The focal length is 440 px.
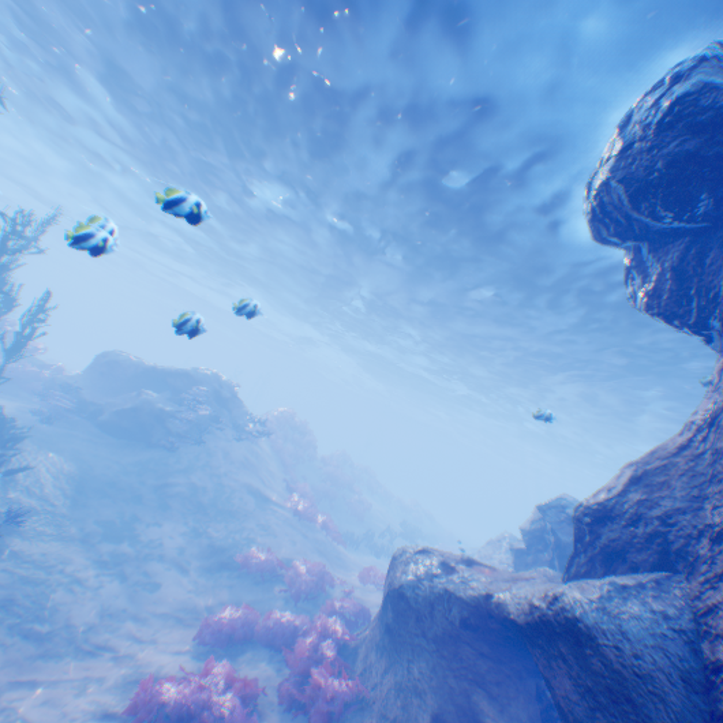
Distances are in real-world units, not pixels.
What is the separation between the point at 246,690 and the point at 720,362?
10.1m

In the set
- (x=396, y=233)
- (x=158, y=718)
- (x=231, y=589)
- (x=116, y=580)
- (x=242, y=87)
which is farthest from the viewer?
(x=396, y=233)

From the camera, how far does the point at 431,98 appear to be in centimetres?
1073

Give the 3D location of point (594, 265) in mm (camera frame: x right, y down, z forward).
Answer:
(7836, -3237, 14140)

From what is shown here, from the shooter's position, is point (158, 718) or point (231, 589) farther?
point (231, 589)

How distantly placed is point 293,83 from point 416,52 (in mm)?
4270

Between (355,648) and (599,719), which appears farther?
(355,648)

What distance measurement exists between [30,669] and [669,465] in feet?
38.0

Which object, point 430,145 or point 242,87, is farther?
point 242,87

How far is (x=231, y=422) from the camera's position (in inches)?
831

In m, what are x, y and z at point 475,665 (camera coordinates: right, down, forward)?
(2.06, 5.39, 7.80)

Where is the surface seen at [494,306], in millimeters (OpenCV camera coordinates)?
(6416, -2660, 20457)

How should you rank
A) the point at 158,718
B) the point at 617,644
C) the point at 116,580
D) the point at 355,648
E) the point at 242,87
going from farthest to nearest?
the point at 242,87 → the point at 116,580 → the point at 355,648 → the point at 158,718 → the point at 617,644

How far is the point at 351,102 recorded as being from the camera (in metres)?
12.1

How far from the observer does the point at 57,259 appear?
80395mm

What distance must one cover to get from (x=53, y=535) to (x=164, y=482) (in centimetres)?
429

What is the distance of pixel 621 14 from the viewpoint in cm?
721

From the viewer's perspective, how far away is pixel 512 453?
68469mm

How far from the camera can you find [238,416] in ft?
70.4

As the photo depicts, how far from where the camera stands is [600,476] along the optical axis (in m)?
53.6

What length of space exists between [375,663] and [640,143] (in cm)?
1010

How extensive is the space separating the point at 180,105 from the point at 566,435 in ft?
127

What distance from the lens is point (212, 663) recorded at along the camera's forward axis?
8.94 meters
